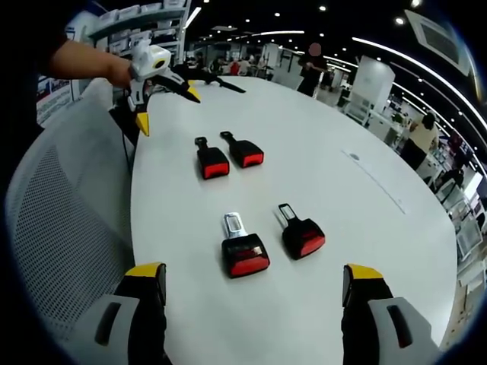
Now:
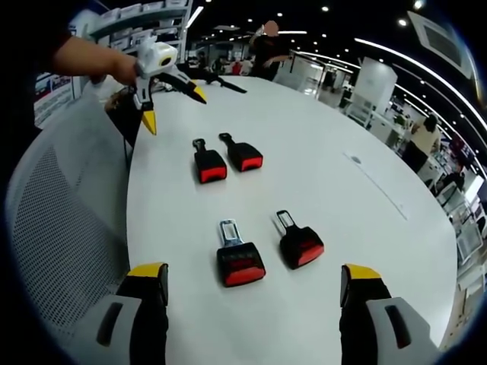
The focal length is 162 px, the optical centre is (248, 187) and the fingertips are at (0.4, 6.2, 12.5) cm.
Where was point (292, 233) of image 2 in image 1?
[294, 225]
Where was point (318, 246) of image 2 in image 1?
[319, 237]
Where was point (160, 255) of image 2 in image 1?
[163, 251]
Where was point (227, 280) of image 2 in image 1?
[233, 271]
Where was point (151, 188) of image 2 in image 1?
[155, 185]
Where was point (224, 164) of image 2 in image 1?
[227, 161]
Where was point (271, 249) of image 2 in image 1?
[274, 240]
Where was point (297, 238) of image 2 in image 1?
[299, 229]
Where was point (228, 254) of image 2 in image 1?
[233, 245]
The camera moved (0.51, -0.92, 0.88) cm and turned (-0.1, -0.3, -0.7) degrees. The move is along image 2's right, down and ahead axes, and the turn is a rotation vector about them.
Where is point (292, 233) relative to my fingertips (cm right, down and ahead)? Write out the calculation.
In image 1: (294, 225)
Lens distortion: small
With the camera's turn undone = (294, 225) rotated by (0.1, 0.3, 0.7) degrees = (294, 225)
Disparity in y = 225 - 233 = -8 px, too small to triangulate
Estimated depth ~ 20.3 cm
Right of the camera ~ 5.9 cm
Down from the camera ~ 6.1 cm
Offset = (right, down, depth) - fingertips = (5.9, 6.1, 20.3) - (0.4, 6.2, 12.5) = (5.5, -0.1, 7.8) cm
Between the fingers? no
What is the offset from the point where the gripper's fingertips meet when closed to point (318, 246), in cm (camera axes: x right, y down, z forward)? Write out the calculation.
In image 1: (319, 237)
Lens distortion: too large to triangulate
Estimated depth ~ 18.6 cm
Right of the camera ~ 9.1 cm
Down from the camera ~ 7.7 cm
Offset = (right, down, depth) - fingertips = (9.1, 7.7, 18.6) - (0.4, 6.2, 12.5) = (8.7, 1.5, 6.1) cm
Between the fingers? no
